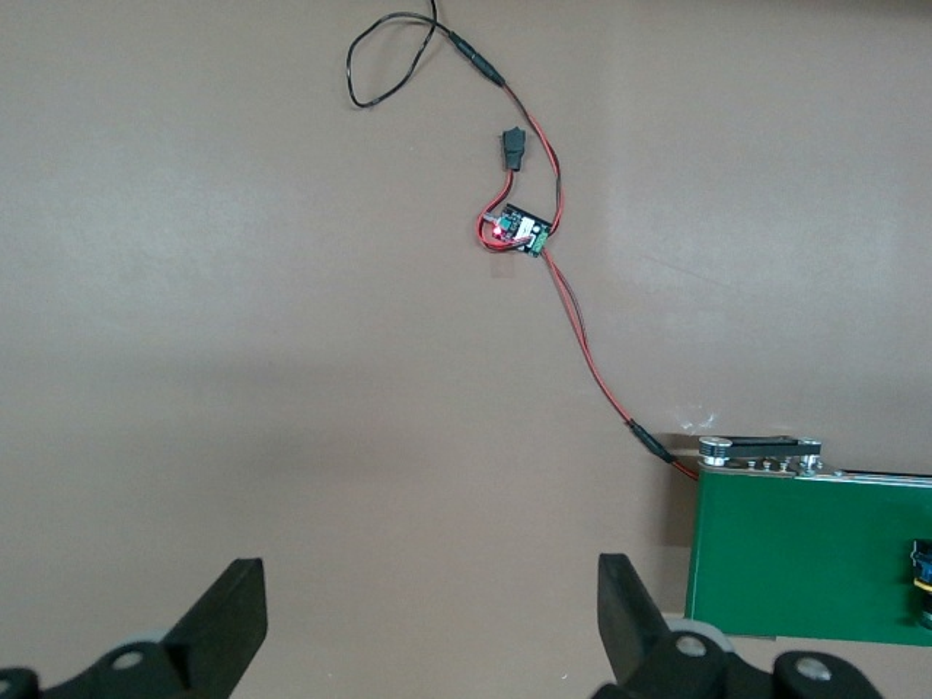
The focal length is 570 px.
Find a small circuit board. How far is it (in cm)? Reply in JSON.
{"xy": [516, 224], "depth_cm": 53.9}
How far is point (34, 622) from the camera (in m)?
0.60
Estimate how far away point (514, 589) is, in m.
0.59
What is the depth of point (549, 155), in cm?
53.9
